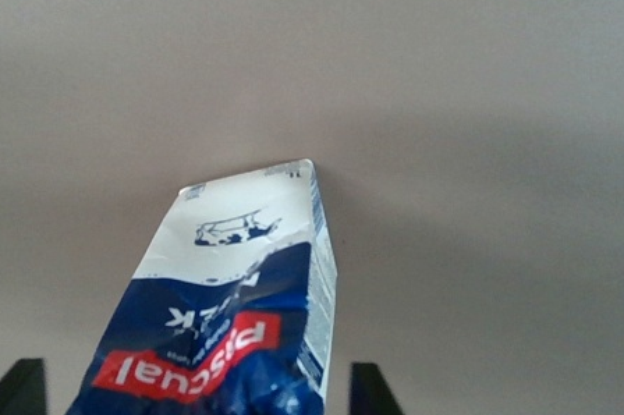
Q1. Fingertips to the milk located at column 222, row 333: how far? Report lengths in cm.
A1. 2.0cm

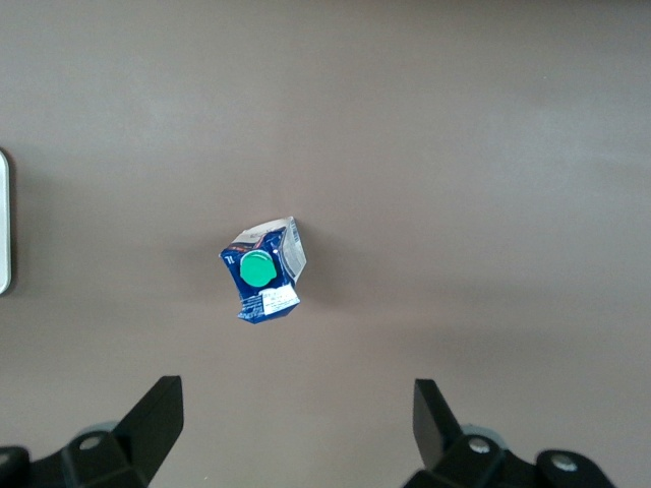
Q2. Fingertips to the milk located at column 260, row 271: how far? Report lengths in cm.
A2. 21.8cm

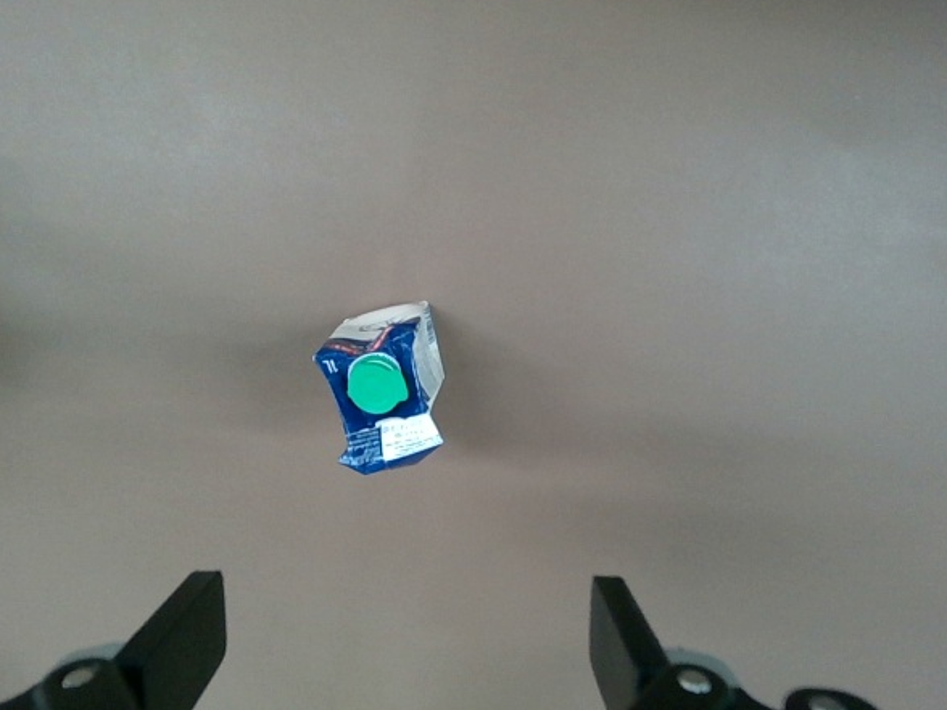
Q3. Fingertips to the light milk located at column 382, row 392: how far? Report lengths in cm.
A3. 19.9cm

